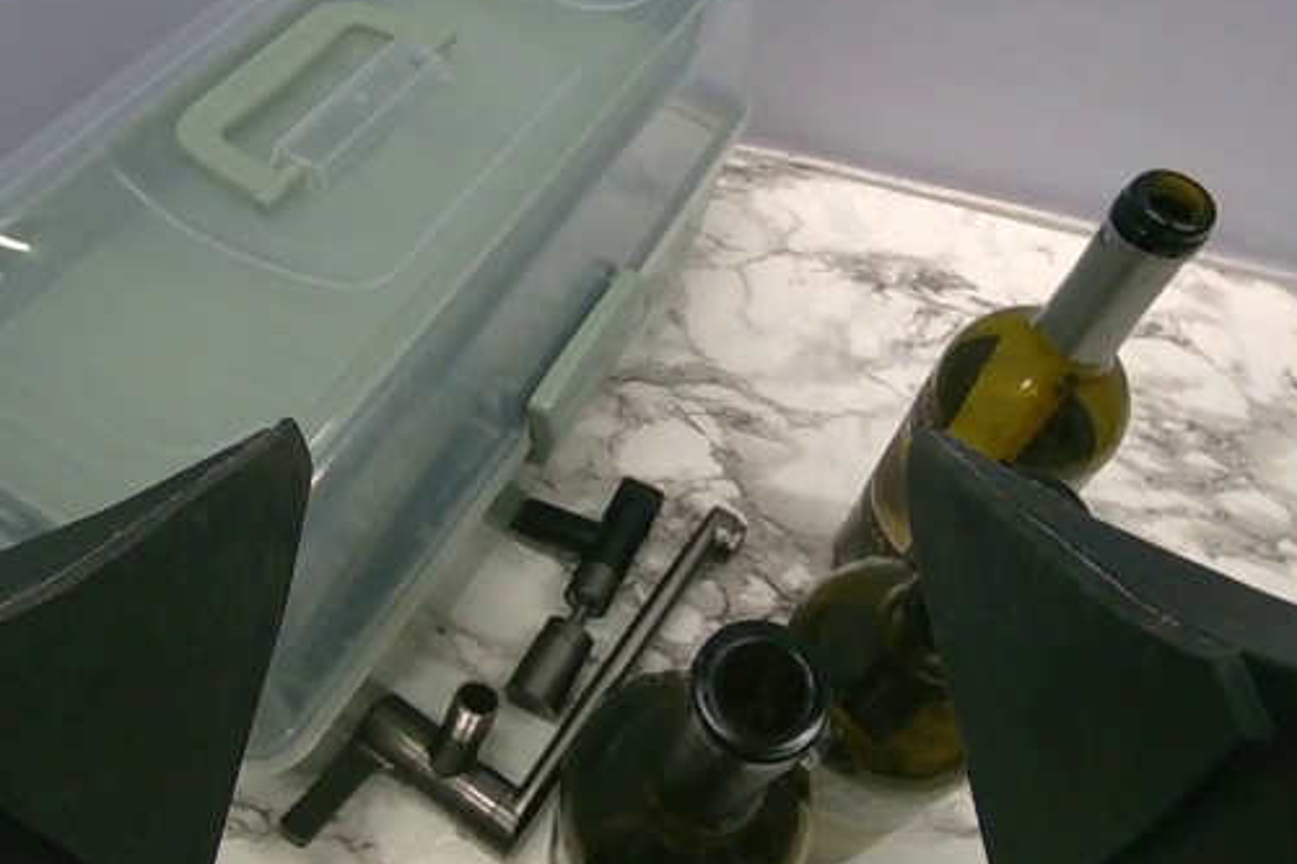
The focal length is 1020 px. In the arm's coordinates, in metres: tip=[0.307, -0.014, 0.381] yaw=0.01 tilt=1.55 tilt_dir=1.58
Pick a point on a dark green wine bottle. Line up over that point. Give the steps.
Dark green wine bottle: pixel (680, 834)
Where the gripper would land: (556, 786)
Gap right in the picture ≈ 0.032 m
Gap up in the picture ≈ -0.018 m
Picture right, in the arm's axes = (cos(yaw), sin(yaw)) = (cos(0.01), sin(0.01)) = (1.000, 0.010)
Picture up, in the arm's axes = (-sin(yaw), cos(yaw)) = (-0.010, 1.000)
Move = gap right × picture right + gap up × picture up = 0.032 × (1.000, 0.010) + (-0.018) × (-0.010, 1.000) = (0.032, -0.018) m
New position = tip + move = (0.307, -0.014) + (0.032, -0.018) = (0.339, -0.032) m
Length of the move = √(0.032² + (-0.018)²) = 0.037 m
Lined up before moving (within 0.02 m)? 0.037 ≥ 0.02, so no
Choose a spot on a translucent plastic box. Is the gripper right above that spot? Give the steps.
Translucent plastic box: pixel (387, 208)
Where the gripper would land: (556, 786)
Gap right in the picture ≈ -0.075 m
Gap up in the picture ≈ 0.194 m
Picture right, in the arm's axes = (cos(yaw), sin(yaw)) = (cos(0.01), sin(0.01)) = (1.000, 0.010)
Picture up, in the arm's axes = (-sin(yaw), cos(yaw)) = (-0.010, 1.000)
Move = gap right × picture right + gap up × picture up = -0.075 × (1.000, 0.010) + 0.194 × (-0.010, 1.000) = (-0.077, 0.193) m
New position = tip + move = (0.307, -0.014) + (-0.077, 0.193) = (0.230, 0.179) m
Length of the move = √((-0.077)² + 0.193²) = 0.208 m
Lined up (within 0.02 m)? 0.208 ≥ 0.02, so no
